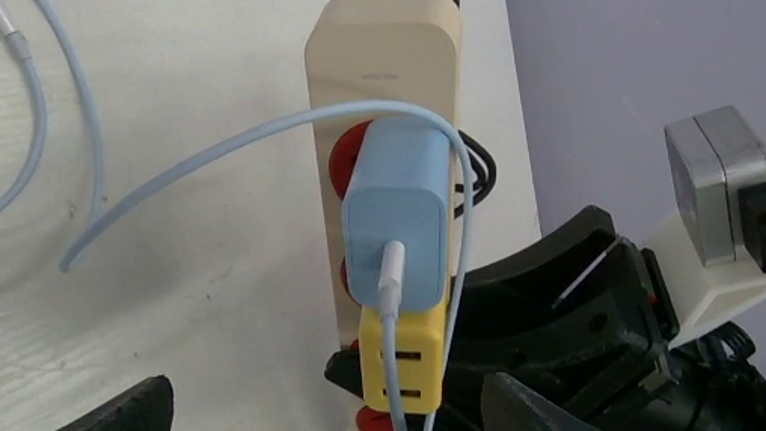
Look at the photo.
If detections are sorted by top-left-origin y in descending order, which comes first, the blue charger or the yellow plug?
The yellow plug.
If you crop this photo from the top edge downward, is the yellow plug the last of the two to be cut away, compared with the blue charger?
Yes.
